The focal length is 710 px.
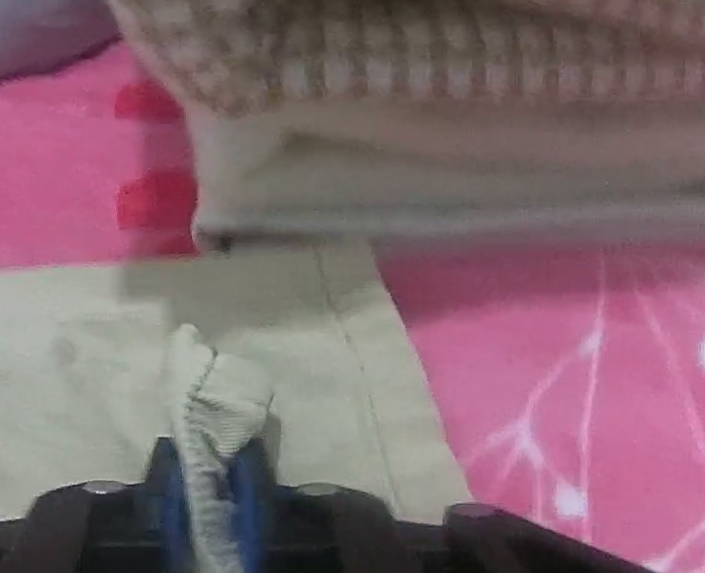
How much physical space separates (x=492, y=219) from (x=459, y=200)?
0.015 meters

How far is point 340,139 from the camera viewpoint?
0.225 m

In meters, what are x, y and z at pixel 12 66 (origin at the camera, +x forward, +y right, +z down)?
(0.311, -0.161, -0.111)

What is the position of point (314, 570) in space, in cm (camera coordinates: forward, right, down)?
(9.3, -0.4, 3.9)

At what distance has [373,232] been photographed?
248 millimetres

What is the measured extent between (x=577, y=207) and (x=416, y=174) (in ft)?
0.230

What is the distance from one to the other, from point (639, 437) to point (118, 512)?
0.556ft

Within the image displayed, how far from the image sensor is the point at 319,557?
0.092 metres

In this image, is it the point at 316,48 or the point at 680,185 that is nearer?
the point at 316,48

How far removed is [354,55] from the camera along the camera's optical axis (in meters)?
0.204

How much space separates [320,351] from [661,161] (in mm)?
158

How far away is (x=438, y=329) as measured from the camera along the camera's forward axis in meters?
0.232

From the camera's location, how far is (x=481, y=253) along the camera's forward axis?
26.3cm

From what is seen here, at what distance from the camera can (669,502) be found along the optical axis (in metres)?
0.191

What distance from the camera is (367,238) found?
24.8 cm

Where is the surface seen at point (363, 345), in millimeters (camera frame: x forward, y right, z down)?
(209, 3, 17)

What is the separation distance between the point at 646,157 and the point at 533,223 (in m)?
0.053

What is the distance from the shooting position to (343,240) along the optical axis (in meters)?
0.245

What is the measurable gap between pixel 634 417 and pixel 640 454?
0.015m

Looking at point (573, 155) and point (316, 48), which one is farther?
point (573, 155)
